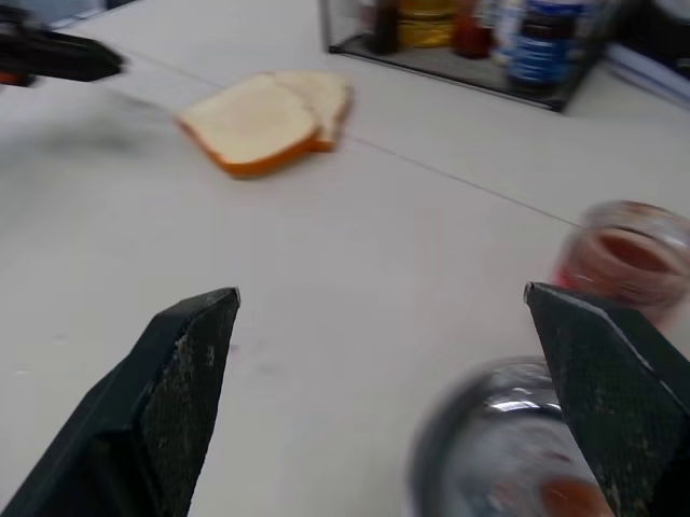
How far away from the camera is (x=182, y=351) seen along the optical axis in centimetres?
7.0

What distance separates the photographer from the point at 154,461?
0.061 metres

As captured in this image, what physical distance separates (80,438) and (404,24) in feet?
1.839

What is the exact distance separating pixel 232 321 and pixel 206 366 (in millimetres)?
20

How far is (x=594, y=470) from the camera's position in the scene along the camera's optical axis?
7.5 cm

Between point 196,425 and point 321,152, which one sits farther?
point 321,152

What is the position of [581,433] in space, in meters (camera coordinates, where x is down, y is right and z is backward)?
(0.033, 0.045, -0.079)

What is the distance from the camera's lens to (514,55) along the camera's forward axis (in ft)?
1.396

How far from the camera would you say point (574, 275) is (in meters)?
0.214

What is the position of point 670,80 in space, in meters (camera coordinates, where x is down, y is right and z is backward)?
(-0.179, 0.332, -0.424)

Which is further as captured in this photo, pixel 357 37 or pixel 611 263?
pixel 357 37

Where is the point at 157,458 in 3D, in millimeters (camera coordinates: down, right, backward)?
(29, -27, -62)

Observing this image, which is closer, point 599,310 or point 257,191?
point 599,310

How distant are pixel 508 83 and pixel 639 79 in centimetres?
13.3

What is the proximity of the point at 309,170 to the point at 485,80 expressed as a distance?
241mm

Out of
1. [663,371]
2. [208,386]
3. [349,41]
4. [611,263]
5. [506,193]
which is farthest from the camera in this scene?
[349,41]

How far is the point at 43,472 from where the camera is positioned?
54mm

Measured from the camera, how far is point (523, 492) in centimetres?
19.9

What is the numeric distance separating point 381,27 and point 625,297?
0.436 meters

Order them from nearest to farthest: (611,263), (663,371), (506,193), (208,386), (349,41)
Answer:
(663,371)
(208,386)
(611,263)
(506,193)
(349,41)

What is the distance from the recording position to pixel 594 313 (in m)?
0.075

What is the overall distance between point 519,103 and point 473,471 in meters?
0.373

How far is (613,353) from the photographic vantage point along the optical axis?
69 millimetres
